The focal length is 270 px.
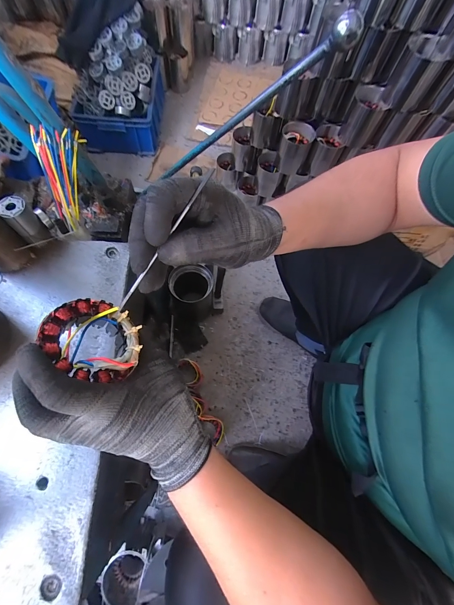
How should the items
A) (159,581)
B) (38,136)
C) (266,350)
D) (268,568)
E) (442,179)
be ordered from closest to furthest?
(268,568)
(442,179)
(38,136)
(159,581)
(266,350)

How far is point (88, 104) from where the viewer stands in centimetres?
99.6

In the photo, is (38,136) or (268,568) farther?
(38,136)

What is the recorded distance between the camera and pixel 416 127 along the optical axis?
2.407ft

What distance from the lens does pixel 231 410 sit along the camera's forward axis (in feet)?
2.501

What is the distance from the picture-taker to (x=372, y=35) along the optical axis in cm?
66.1

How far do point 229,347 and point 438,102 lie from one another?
79.8 centimetres

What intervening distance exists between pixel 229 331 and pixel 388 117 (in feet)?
2.276

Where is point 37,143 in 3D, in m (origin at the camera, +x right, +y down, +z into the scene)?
(-0.298, -0.247, 0.419)

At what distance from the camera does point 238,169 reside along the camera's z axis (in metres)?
1.006

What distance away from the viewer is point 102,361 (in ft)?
0.728

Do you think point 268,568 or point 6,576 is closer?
point 268,568

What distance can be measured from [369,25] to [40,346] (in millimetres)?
918

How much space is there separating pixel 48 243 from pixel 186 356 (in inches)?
19.25

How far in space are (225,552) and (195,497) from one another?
0.052m

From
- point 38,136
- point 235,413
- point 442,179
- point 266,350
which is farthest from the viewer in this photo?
point 266,350

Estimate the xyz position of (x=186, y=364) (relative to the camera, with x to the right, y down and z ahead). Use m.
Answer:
(-0.120, 0.185, 0.774)

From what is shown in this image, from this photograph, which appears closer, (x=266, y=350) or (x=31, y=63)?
(x=266, y=350)

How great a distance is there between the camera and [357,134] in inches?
29.99

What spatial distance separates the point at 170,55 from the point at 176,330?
1.247 metres

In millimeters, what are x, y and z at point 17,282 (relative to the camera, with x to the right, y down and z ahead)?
(-325, -29, 403)

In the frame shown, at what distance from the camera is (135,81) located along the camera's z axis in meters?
0.960

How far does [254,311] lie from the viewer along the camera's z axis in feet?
2.920
